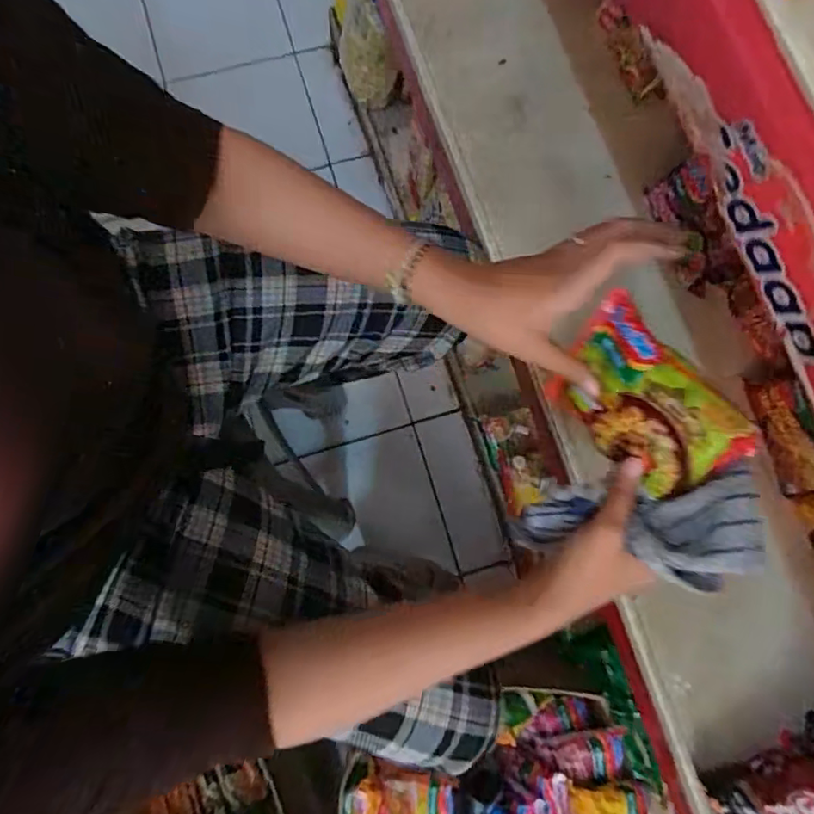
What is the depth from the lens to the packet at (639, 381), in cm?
40.2
